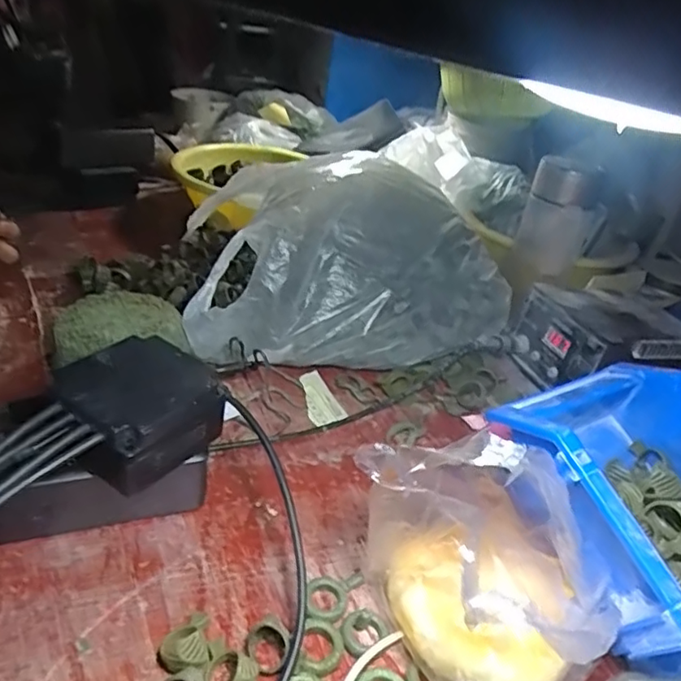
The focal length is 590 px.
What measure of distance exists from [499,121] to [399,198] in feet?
1.292

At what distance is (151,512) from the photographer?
1.262ft

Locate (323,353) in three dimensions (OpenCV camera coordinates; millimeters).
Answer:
(-15, 12, 531)

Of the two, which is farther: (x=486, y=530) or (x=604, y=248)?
(x=604, y=248)

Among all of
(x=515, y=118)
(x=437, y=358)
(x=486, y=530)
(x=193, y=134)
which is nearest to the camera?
(x=486, y=530)

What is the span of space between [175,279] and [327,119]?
57.0cm

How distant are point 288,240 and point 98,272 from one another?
0.812ft

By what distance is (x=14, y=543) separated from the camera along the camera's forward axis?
0.352 metres

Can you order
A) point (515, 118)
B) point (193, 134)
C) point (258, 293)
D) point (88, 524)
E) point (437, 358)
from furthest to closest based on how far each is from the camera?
point (193, 134)
point (515, 118)
point (437, 358)
point (258, 293)
point (88, 524)

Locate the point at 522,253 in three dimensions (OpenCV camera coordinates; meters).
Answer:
(0.200, -0.095, 0.642)

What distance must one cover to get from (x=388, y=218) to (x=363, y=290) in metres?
0.084

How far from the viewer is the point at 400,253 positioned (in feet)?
1.819

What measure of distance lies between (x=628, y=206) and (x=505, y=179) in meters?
0.158

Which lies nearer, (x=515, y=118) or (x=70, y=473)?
(x=70, y=473)

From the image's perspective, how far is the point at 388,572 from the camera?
340mm

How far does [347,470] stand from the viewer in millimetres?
452

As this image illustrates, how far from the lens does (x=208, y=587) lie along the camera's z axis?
1.143 feet

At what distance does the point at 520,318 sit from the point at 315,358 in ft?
0.725

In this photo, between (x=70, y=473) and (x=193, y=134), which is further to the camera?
(x=193, y=134)

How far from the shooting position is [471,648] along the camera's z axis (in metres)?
0.301

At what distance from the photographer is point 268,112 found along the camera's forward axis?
3.507 ft

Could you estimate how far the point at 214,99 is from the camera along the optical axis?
113.6cm

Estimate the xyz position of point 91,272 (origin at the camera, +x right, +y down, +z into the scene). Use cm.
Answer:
(-26.0, -7.1, 61.0)
